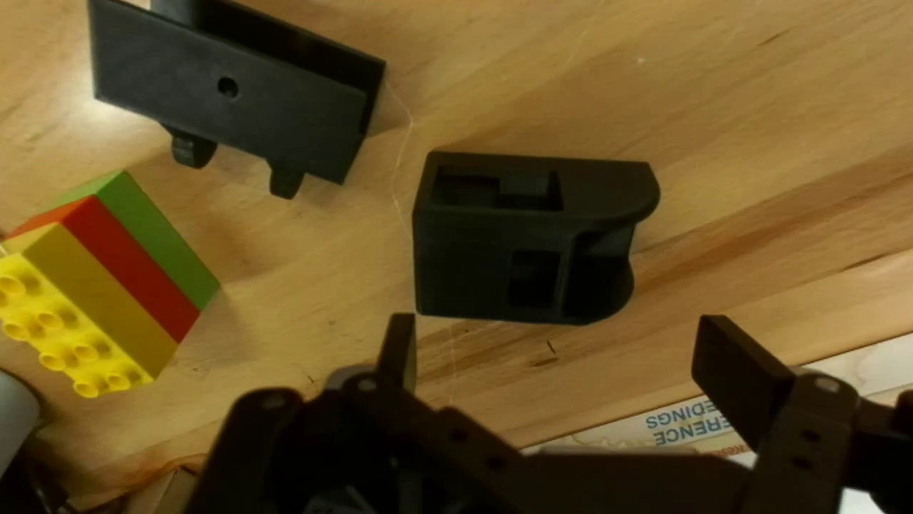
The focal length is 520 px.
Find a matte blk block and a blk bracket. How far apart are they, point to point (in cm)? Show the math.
Matte blk block: at (524, 220), depth ≈ 15.6 cm
Blk bracket: at (248, 84), depth ≈ 15.0 cm
Difference across the image ≈ 8.9 cm
Depth difference = 15.6 - 15.0 = 0.6 cm
Total distance = √(difference across the image² + depth difference²) = √(8.9² + 0.6²) = 8.9 cm
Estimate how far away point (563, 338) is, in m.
0.25
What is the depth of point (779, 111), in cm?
17.9
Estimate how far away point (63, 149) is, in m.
0.20
